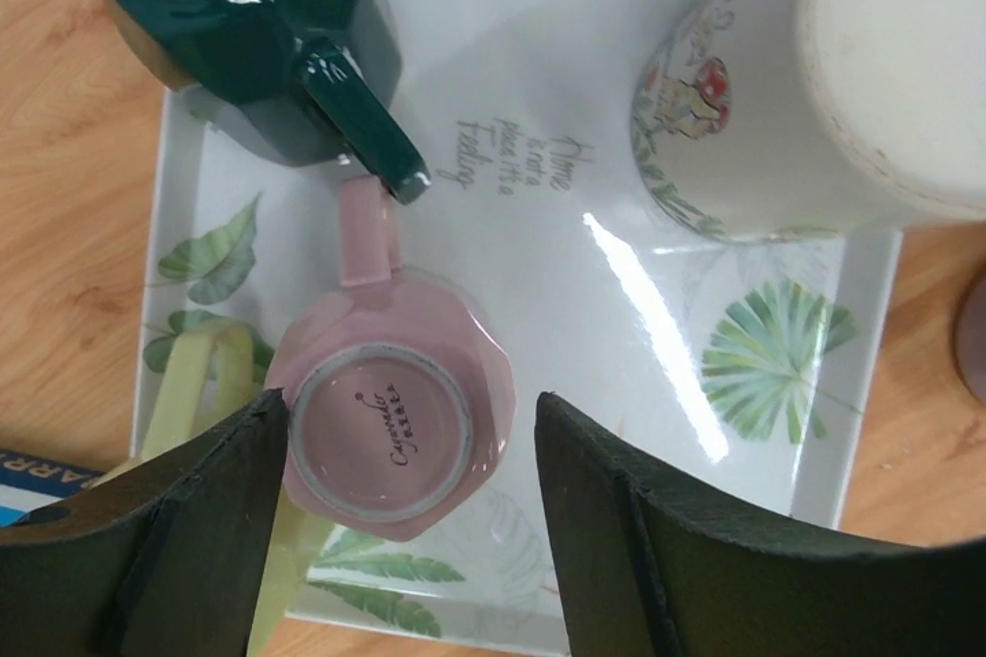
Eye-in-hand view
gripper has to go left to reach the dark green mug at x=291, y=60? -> yes
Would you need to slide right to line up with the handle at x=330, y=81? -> no
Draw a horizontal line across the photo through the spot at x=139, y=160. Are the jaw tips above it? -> No.
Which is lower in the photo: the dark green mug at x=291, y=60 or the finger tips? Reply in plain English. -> The finger tips are lower in the photo.
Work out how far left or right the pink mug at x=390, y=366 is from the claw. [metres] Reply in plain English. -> It comes to 0.005 meters to the left.
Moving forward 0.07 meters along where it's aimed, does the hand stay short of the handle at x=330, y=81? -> yes
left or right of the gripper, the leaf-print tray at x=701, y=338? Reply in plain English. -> right
